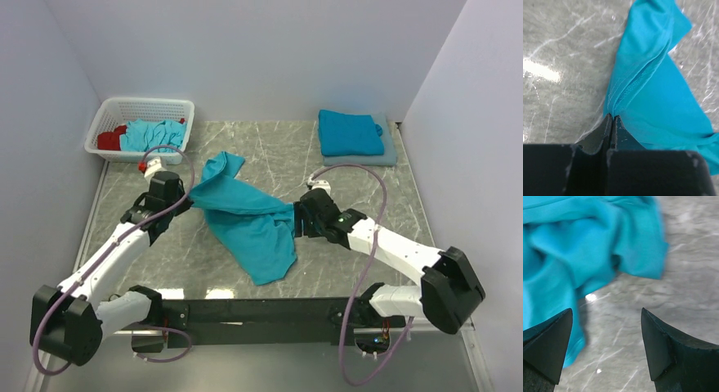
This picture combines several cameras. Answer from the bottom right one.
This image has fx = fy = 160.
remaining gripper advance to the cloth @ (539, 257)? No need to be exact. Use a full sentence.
Depth-wise, along the approach, the cloth @ (539, 257) lies in front of the fingers by 3 inches.
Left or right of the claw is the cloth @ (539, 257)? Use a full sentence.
To reach the cloth @ (539, 257), the hand has to go left.
